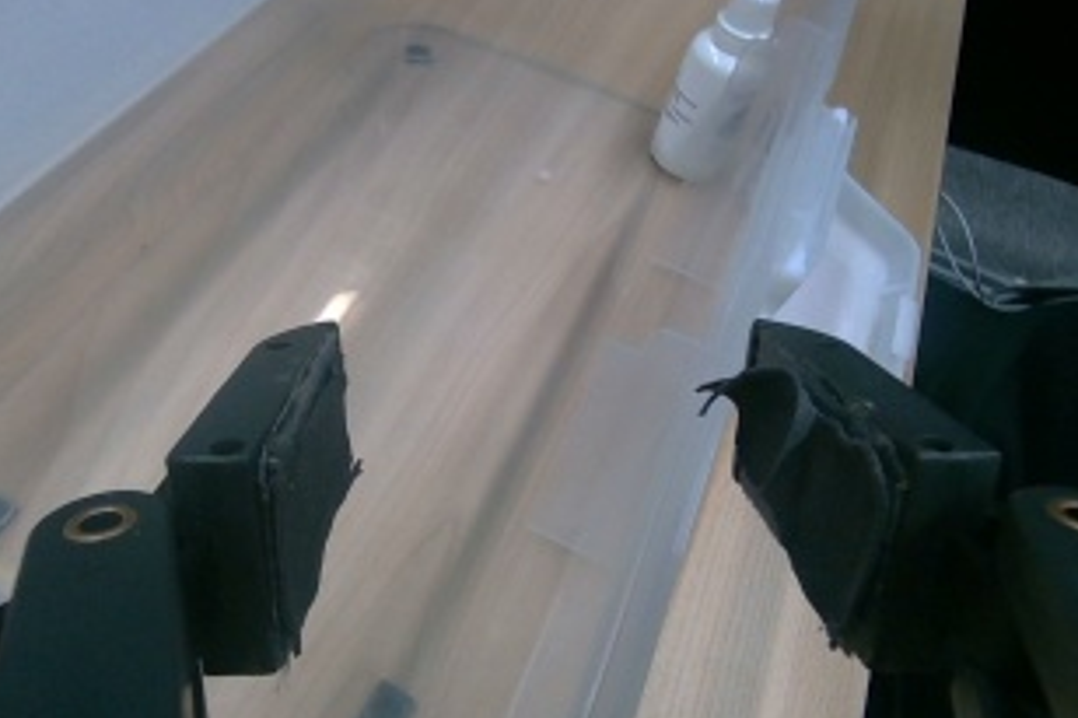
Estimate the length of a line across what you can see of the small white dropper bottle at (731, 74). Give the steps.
Real size ~ 3.0 cm
Endpoints: (686, 52), (759, 87)
Size in the image = sqrt((759 - 686)**2 + (87 - 52)**2) = 81 px
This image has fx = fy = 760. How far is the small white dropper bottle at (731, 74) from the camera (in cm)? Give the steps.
Distance from the camera = focal length * real size / size in the image = 760 * 3.0 / 81 = 28.1 cm
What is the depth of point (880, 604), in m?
0.078
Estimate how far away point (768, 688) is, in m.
0.207
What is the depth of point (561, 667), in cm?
20.2
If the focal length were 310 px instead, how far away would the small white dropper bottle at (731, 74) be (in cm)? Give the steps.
Distance from the camera = focal length * real size / size in the image = 310 * 3.0 / 81 = 11.5 cm
